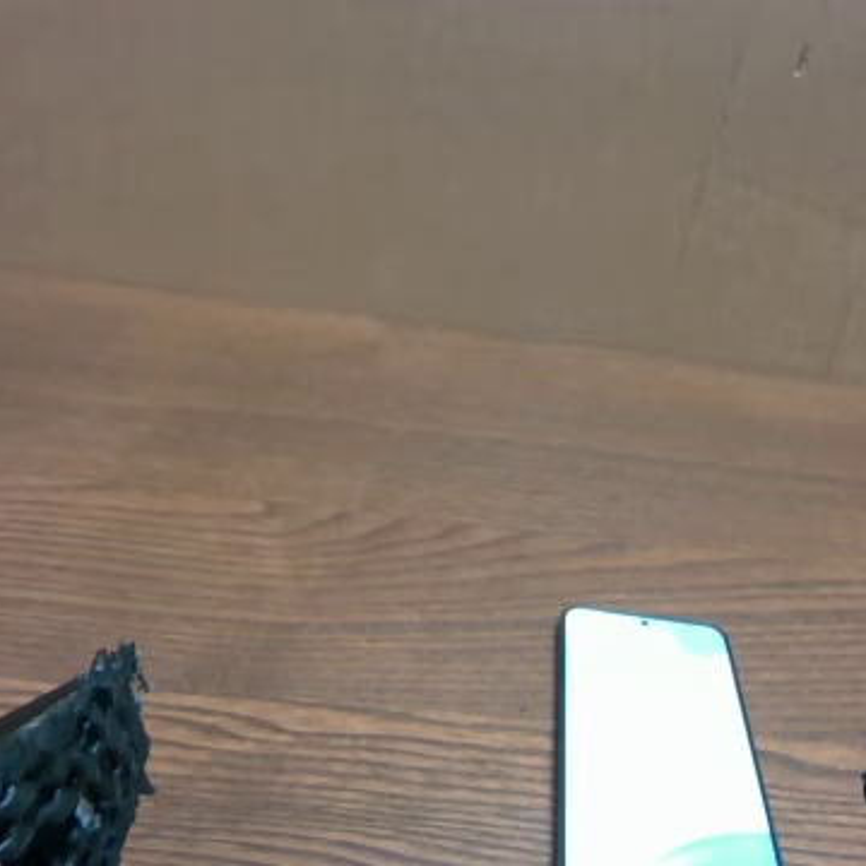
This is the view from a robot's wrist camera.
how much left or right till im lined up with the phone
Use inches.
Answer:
2.0 inches right
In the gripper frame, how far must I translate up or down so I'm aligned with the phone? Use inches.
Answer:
6.5 inches down
